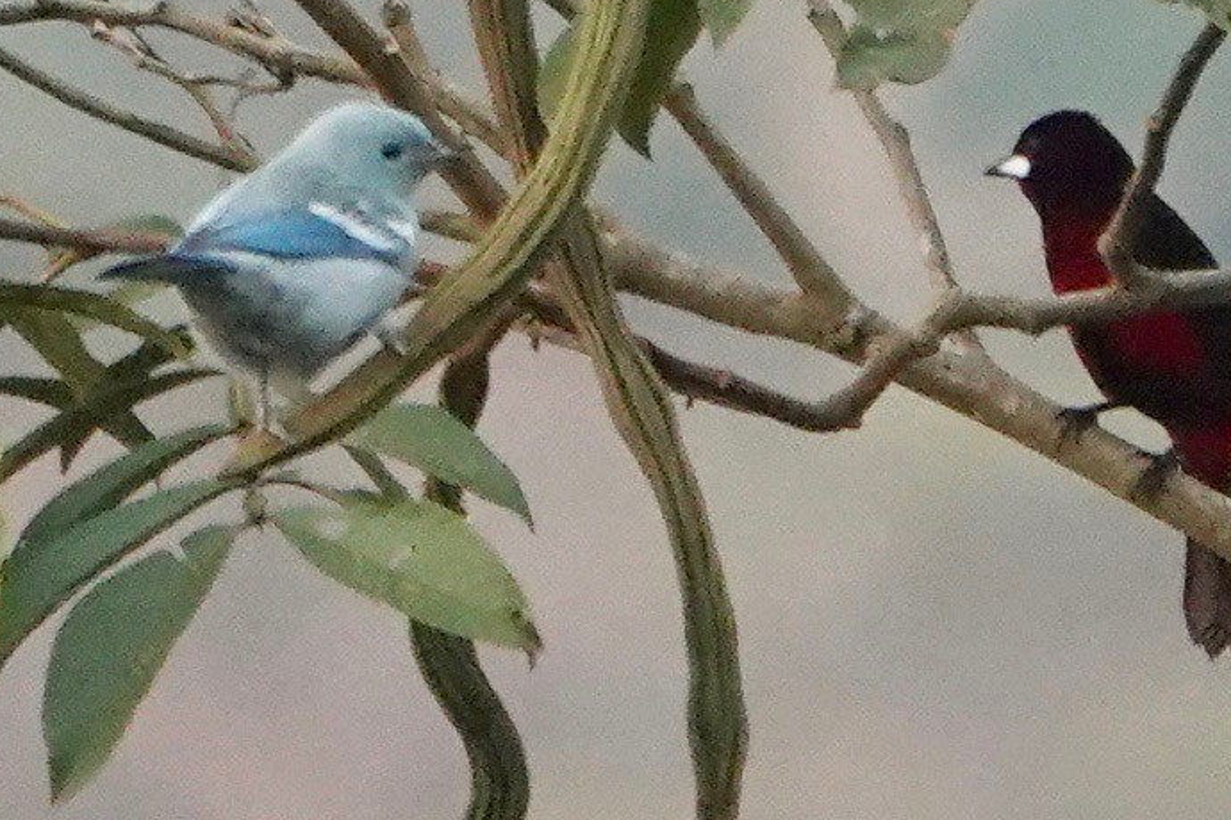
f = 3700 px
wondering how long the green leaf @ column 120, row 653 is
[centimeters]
about 7.9 cm
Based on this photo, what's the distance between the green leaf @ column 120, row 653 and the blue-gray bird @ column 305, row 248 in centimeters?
about 11.8 cm
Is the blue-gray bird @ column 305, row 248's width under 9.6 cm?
yes
